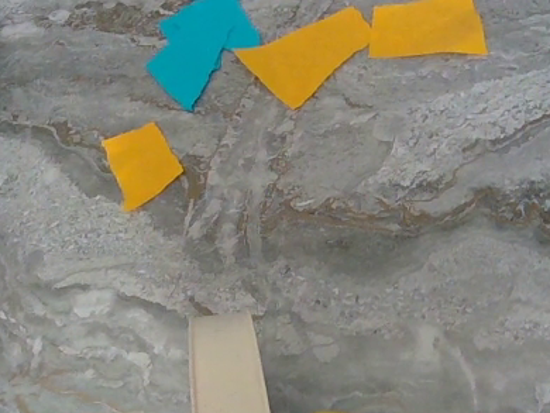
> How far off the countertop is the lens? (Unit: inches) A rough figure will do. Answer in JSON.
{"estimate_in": 10}
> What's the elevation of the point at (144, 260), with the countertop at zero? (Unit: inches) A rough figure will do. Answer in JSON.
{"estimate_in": 0}
